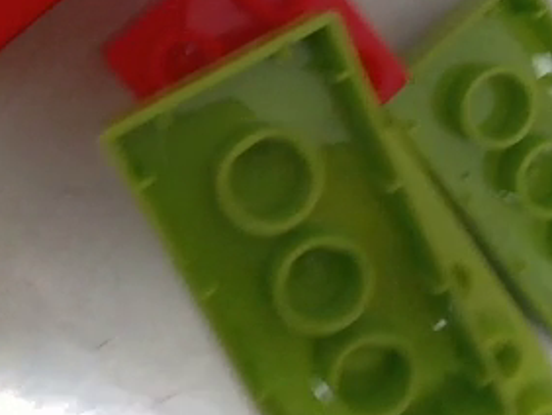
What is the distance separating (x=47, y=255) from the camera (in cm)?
12.3

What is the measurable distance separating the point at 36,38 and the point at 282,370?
0.06 m

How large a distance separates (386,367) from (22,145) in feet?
0.21

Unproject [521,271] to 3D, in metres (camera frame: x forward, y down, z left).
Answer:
(0.133, 0.011, -0.042)

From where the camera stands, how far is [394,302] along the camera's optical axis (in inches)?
4.29

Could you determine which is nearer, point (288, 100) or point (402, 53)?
point (288, 100)

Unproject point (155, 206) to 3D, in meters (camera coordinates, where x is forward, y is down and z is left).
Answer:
(0.094, 0.000, 0.015)

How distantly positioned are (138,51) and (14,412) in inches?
2.54

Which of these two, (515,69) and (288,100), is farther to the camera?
(515,69)

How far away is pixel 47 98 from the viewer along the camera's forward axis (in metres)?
0.12

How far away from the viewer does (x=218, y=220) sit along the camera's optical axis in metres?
0.10

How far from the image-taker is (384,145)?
98 millimetres

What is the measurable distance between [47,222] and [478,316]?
69mm

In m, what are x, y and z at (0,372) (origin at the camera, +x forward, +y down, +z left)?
(0.126, 0.027, 0.044)

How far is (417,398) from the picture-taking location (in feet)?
0.38

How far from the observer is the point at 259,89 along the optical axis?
3.73 inches

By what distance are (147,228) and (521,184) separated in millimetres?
61

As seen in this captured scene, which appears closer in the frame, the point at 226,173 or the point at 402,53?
the point at 226,173

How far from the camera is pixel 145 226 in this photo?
0.13 metres

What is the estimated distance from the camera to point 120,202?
124 millimetres
